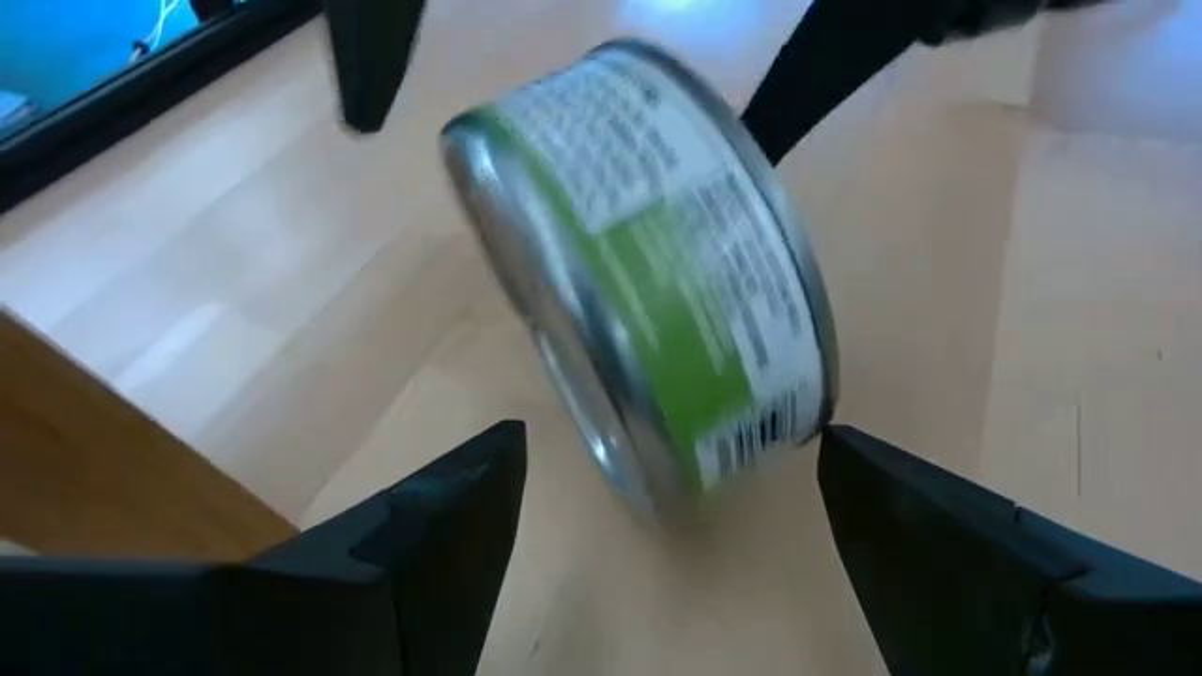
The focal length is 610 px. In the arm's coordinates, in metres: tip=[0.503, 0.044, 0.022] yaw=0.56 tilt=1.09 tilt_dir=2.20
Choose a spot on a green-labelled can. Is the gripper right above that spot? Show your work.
Green-labelled can: at (656, 322)
Spot straight below the gripper: (662, 449)
Offset right in the image ≈ 0.001 m
Offset up in the image ≈ -0.003 m
Image right, in the arm's axes = (cos(yaw), sin(yaw)) = (cos(0.56), sin(0.56)) = (0.847, 0.531)
Image up, in the arm's axes = (-sin(yaw), cos(yaw)) = (-0.531, 0.847)
Move = offset right × image right + offset up × image up = 0.001 × (0.847, 0.531) + (-0.003) × (-0.531, 0.847) = (0.002, -0.002) m
New position = tip + move = (0.503, 0.044) + (0.002, -0.002) = (0.505, 0.042) m
Distance to move = √(0.002² + (-0.002)²) = 0.003 m
Lined up (within 0.02 m)? 0.003 < 0.02, so yes
